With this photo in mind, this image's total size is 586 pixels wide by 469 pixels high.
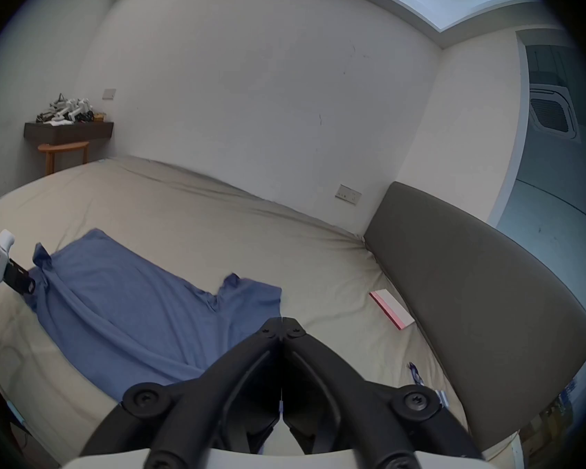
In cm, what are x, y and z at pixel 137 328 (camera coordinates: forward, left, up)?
(28.1, 31.2, -18.9)

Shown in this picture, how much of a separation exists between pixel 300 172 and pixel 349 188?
367 mm

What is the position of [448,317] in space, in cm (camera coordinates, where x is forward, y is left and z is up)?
(54.7, -59.3, -30.9)

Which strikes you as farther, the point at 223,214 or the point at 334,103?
the point at 334,103

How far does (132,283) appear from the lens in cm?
35.9

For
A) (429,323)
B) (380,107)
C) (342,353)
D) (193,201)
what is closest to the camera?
(342,353)

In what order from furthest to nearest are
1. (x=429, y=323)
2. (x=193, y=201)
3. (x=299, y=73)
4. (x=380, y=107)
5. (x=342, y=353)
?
(x=380, y=107), (x=299, y=73), (x=193, y=201), (x=429, y=323), (x=342, y=353)

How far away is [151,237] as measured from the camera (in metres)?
0.532

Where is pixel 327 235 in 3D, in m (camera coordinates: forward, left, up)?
(1.206, -0.213, -0.003)

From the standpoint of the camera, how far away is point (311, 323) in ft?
1.683

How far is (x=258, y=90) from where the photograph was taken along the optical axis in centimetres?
103.7

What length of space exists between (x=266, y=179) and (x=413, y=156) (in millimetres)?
1060

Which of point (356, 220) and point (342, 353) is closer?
point (342, 353)

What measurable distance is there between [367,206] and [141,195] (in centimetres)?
142.3

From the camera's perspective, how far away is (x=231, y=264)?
23.56 inches

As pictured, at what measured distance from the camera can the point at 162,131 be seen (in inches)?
43.05

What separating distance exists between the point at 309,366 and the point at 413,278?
95.5 cm

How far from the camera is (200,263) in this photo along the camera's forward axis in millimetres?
543

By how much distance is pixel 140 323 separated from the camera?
293 mm

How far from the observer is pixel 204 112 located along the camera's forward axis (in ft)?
3.519

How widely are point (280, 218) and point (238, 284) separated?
655 millimetres

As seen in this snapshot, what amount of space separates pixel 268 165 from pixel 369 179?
0.720 m

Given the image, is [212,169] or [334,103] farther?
[212,169]
